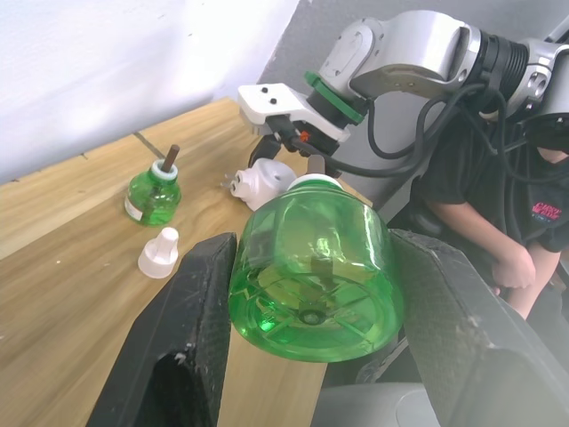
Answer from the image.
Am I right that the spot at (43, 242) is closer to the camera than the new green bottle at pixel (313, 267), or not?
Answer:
no
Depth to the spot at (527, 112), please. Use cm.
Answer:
29.2 centimetres, roughly.
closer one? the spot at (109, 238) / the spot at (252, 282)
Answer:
Closer: the spot at (252, 282)
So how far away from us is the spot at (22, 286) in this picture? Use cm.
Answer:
Depth: 24.7 centimetres.
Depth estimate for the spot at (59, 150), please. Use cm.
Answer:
Close to 31.6 centimetres.
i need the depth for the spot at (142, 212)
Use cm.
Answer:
31.7 centimetres, roughly.
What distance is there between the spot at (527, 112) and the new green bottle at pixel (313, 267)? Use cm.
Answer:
My estimate is 30.8 centimetres.
